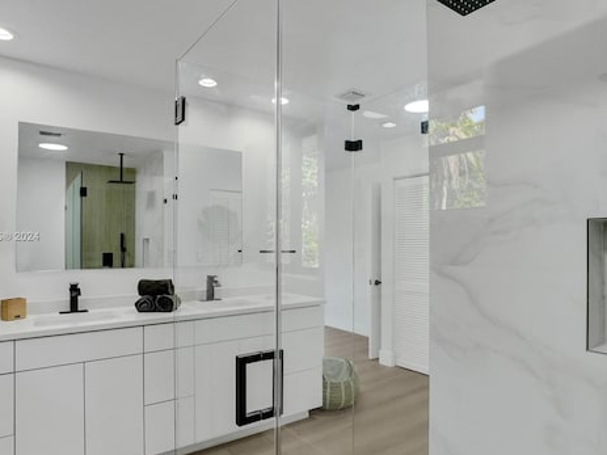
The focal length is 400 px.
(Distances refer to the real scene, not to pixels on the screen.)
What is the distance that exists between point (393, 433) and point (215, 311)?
2.80 feet

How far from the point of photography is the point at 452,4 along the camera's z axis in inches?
49.1

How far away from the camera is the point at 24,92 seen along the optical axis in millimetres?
2366

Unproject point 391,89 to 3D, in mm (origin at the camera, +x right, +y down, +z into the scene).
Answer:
(282, -444, 1306)

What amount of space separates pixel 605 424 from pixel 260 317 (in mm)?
1047

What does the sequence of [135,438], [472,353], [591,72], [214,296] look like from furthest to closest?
[135,438], [214,296], [472,353], [591,72]

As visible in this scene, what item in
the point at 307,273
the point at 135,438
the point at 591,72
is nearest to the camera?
the point at 591,72

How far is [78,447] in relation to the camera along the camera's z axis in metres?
1.97

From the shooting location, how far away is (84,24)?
1940mm

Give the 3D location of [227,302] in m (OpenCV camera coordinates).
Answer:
(-0.32, 0.32, 1.67)

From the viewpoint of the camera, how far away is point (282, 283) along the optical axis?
4.72ft

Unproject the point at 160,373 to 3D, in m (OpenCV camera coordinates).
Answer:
(-0.83, 0.84, 2.24)

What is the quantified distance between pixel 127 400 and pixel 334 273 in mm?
1525

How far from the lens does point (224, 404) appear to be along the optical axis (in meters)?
1.60

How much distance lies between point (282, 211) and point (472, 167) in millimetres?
649

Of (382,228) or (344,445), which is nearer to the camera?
(382,228)

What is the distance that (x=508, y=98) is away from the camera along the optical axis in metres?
1.10

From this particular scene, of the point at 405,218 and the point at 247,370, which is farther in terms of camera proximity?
the point at 247,370

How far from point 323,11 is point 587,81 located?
1156 millimetres

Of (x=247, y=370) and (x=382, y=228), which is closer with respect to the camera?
(x=382, y=228)

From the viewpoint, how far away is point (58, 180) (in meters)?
2.56

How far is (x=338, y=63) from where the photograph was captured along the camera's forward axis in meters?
1.84

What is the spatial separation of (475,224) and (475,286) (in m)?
0.18
